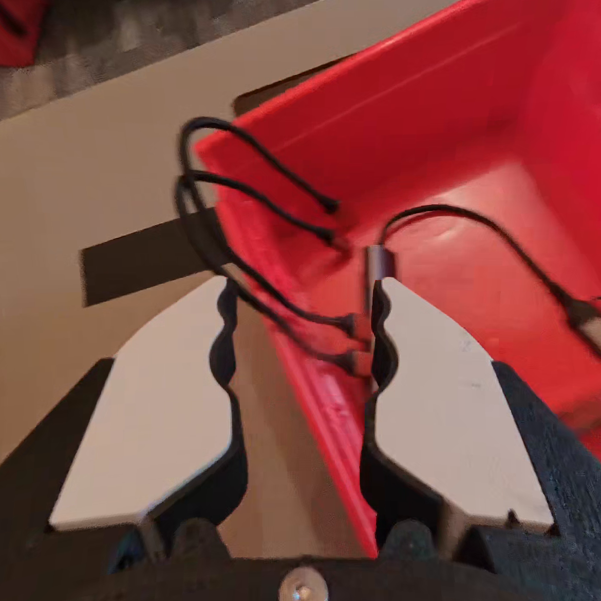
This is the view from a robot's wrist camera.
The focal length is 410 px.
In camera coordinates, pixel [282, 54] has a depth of 33.9 centimetres.
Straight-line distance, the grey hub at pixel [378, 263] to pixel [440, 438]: 18.8 centimetres.
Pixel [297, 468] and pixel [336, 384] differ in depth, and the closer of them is pixel [336, 384].
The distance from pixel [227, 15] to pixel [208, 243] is 134.3 centimetres.
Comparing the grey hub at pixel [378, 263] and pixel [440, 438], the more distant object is the grey hub at pixel [378, 263].
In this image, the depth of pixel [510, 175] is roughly 27.6 centimetres.
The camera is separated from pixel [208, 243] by 30.5 centimetres.
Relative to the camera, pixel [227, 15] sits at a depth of 133.2 centimetres.
